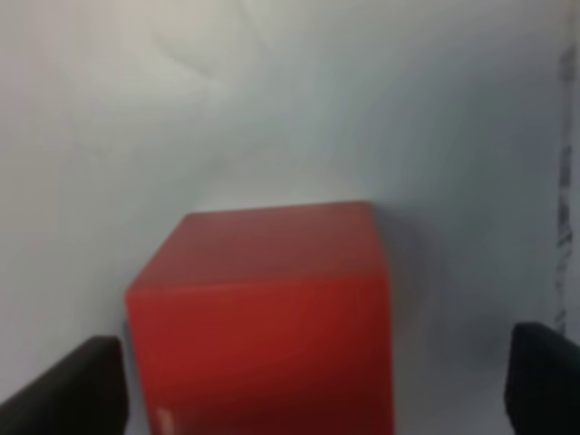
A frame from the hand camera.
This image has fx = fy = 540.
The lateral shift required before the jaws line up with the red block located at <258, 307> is 0.009 metres left.
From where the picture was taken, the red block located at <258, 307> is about 0.086 metres away.
